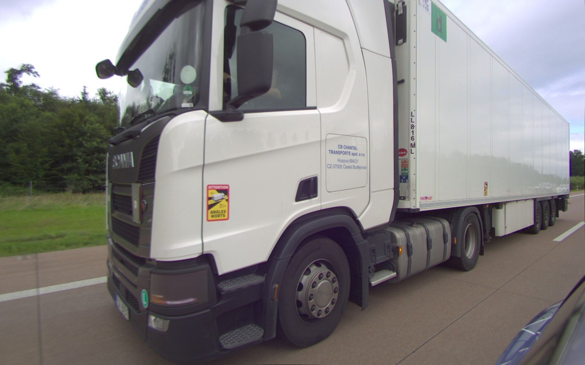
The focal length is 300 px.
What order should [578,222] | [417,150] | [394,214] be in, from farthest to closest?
[578,222] > [394,214] > [417,150]

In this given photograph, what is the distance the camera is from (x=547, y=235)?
8.32m

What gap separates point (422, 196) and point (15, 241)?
8.39m

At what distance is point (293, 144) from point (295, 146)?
2 centimetres

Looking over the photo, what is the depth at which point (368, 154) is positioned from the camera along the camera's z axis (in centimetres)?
324

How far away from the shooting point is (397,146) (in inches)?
143

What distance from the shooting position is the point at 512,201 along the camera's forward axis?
274 inches

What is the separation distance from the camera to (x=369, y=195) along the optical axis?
3.22m

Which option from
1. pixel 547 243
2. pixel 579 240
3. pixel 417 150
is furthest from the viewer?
pixel 579 240

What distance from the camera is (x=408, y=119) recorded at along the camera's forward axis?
380cm

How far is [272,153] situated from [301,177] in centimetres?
35

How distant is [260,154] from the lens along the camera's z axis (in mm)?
2478

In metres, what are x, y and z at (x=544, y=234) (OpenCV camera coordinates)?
(7.18, 1.50, 8.49)

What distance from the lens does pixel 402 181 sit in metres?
3.69

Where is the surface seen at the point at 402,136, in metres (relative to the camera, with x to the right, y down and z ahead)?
(1.39, -0.50, 3.69)

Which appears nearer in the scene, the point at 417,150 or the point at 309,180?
the point at 309,180

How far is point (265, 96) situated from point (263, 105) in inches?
3.0

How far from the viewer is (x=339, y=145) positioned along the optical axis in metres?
2.97

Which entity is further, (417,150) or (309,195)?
(417,150)

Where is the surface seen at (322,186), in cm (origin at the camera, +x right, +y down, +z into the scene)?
(31, 7, 282)

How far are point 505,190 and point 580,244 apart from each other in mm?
3001

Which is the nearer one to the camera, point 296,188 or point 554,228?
point 296,188

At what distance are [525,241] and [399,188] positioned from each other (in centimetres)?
615
